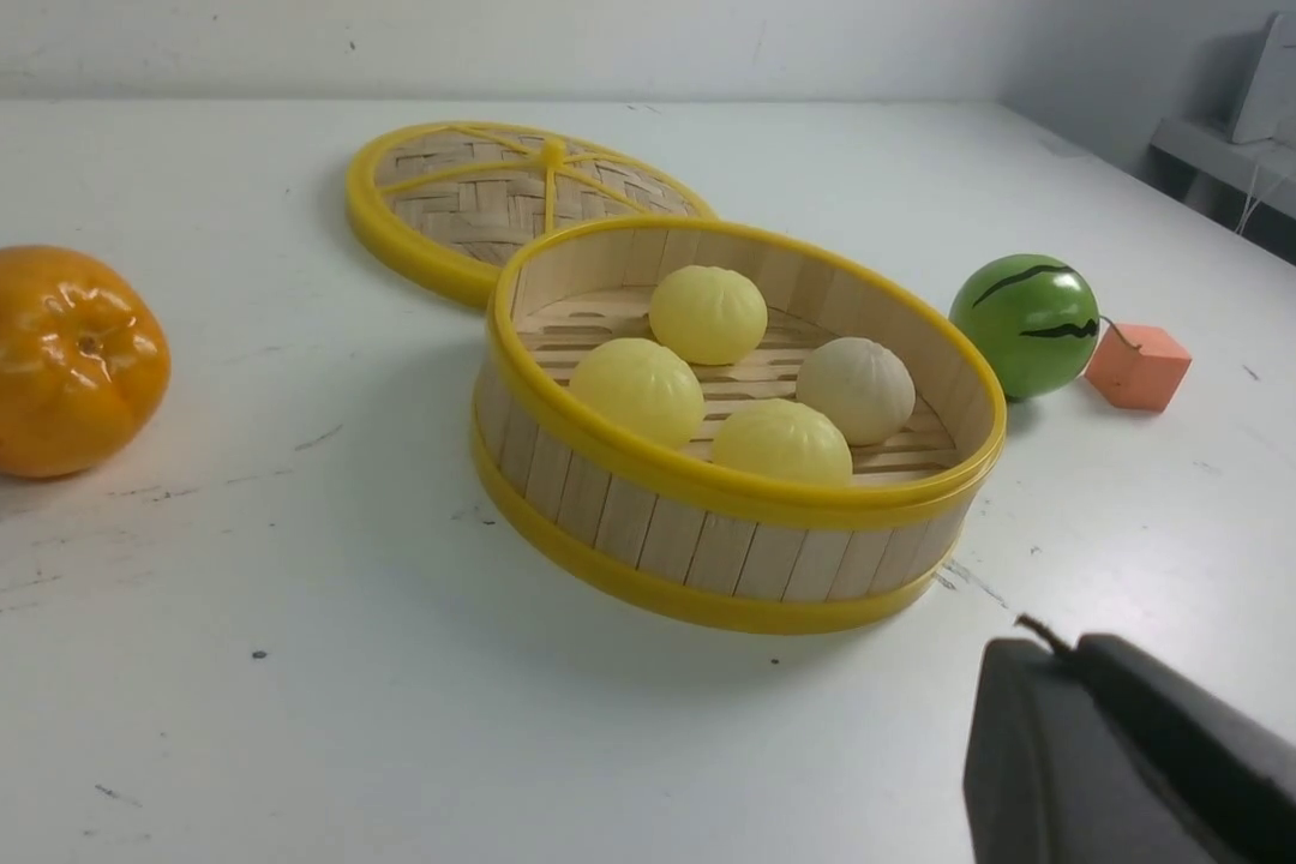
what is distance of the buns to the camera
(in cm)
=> around 48.3 cm
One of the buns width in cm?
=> around 5.5 cm
